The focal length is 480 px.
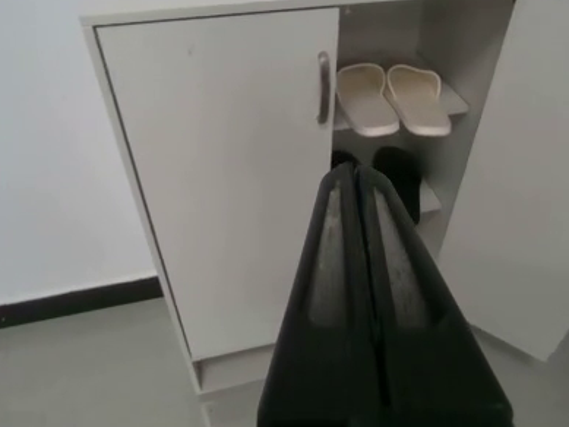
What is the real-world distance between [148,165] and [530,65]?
0.479 meters

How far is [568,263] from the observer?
2.328ft

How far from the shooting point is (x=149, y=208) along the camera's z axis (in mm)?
598

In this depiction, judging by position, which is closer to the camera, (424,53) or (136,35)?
(136,35)

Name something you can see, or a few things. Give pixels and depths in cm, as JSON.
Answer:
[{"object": "white slippers", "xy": [401, 97], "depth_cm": 69.2}]

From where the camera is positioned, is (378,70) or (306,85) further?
(378,70)

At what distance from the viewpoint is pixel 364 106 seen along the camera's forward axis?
681 millimetres

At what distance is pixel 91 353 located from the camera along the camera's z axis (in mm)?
1062

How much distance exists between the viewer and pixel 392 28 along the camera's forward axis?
82.5 centimetres

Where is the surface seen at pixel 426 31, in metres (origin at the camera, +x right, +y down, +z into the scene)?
(0.244, -0.313, 0.805)

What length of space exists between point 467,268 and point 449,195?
0.138 metres

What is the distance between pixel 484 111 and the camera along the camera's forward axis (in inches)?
25.46

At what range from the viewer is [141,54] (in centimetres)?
46.8

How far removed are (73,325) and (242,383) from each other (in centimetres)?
41.2

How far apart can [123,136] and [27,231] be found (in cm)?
55.5

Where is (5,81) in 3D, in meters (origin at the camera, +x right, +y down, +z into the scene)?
(-0.422, -0.201, 0.749)

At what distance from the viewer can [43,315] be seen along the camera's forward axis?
1109mm

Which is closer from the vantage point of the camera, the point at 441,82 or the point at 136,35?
the point at 136,35
